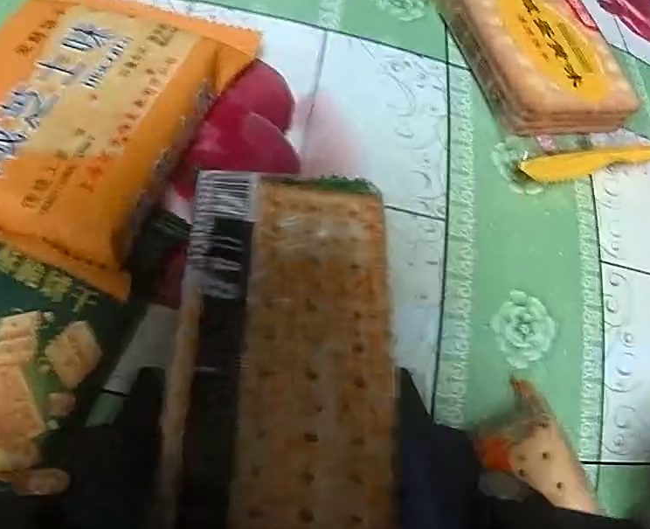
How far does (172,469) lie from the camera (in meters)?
0.087

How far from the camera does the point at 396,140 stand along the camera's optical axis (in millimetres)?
165

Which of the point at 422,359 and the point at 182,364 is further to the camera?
the point at 422,359

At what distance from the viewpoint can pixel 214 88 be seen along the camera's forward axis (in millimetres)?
146

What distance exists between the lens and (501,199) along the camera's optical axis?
166 mm

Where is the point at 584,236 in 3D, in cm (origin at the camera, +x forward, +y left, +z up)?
(16.9, -8.9, 0.9)

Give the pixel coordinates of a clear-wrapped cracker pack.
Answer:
(307, 370)

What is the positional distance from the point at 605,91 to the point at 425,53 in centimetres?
7.1

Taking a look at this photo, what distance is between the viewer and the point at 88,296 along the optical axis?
0.116m

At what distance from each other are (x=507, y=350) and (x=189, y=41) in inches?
4.93

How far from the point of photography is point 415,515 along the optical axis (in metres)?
0.083

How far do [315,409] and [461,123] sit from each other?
0.117 meters

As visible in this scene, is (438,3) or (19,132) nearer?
(19,132)

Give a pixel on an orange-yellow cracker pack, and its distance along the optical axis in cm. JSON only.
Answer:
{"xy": [68, 116], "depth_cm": 11.5}

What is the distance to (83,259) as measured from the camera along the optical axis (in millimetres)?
104

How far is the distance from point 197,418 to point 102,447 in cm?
1.8

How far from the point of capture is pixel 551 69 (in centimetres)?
17.0

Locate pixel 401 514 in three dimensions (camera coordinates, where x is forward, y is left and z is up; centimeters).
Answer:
(9.0, -1.5, -4.5)

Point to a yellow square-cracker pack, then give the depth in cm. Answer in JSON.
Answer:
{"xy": [539, 55], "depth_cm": 17.1}

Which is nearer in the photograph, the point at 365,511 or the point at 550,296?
the point at 365,511

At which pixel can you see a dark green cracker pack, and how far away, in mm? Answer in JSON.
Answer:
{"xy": [7, 379], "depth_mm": 105}
